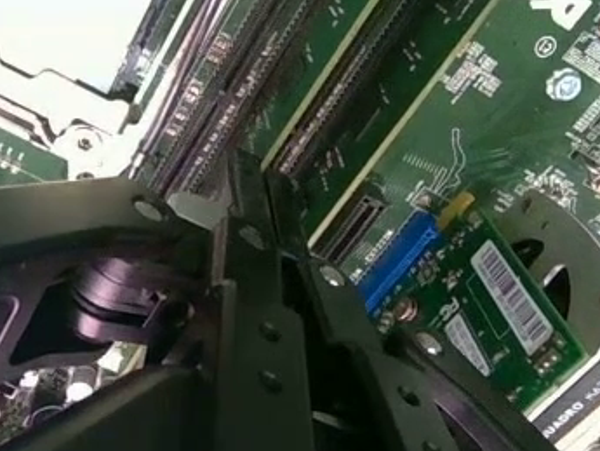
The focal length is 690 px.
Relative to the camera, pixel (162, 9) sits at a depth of 6.1 inches.
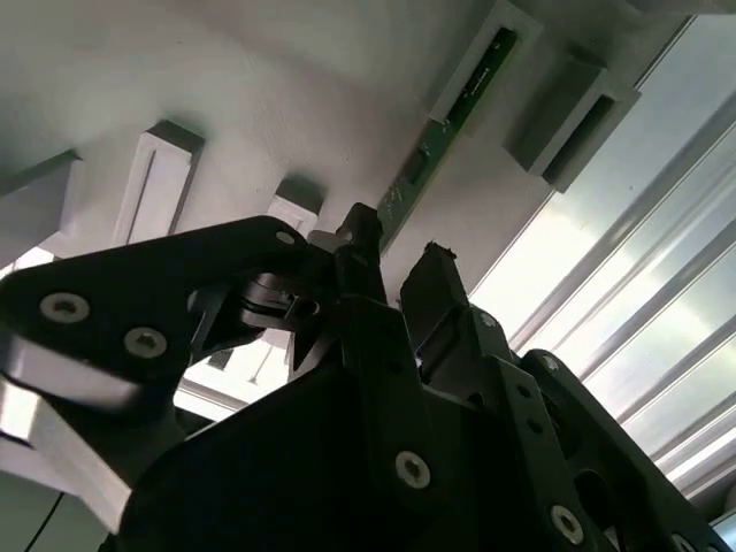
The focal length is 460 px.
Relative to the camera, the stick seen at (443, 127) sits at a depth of 5.7 inches.
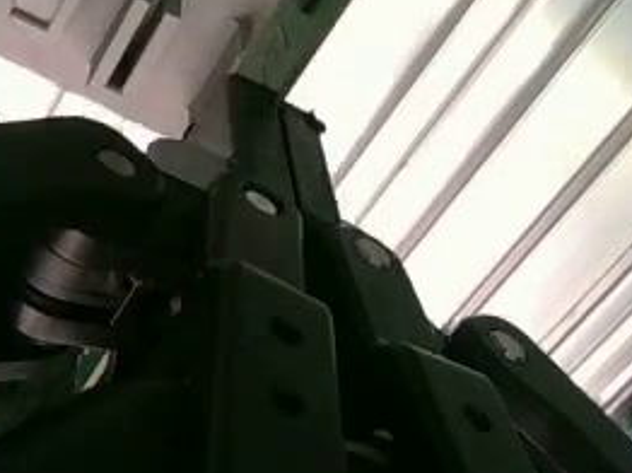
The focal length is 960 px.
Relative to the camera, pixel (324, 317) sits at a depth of 4.1 inches.
